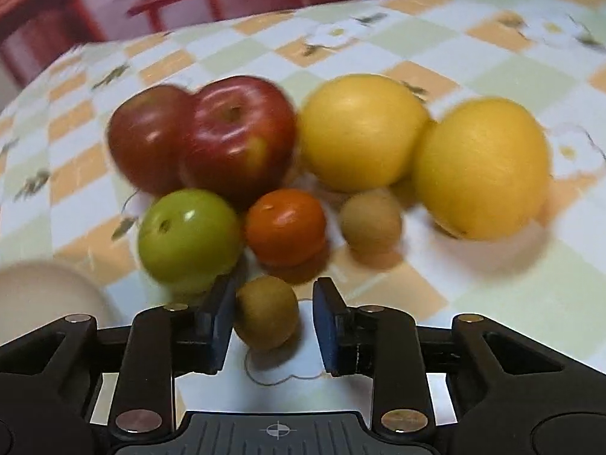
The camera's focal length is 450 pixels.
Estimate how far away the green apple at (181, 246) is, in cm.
19.3
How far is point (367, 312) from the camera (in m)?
0.10
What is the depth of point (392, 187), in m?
0.21
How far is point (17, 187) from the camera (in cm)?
35.0
